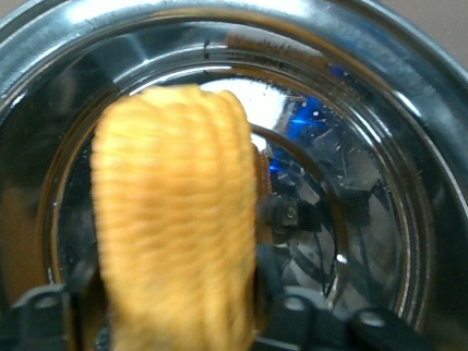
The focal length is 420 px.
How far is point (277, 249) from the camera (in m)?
0.22
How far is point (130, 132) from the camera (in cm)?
11.2
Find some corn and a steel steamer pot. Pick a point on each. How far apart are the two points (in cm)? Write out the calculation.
Corn: pixel (171, 160), depth ≈ 11.1 cm
Steel steamer pot: pixel (419, 195), depth ≈ 17.0 cm
Offset in the image plane ≈ 9.7 cm
Depth offset = 17.0 - 11.1 = 5.9 cm
Total distance = sqrt(offset in the image plane^2 + depth offset^2) = sqrt(9.7^2 + 5.9^2) = 11.4 cm
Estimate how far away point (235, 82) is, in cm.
20.5
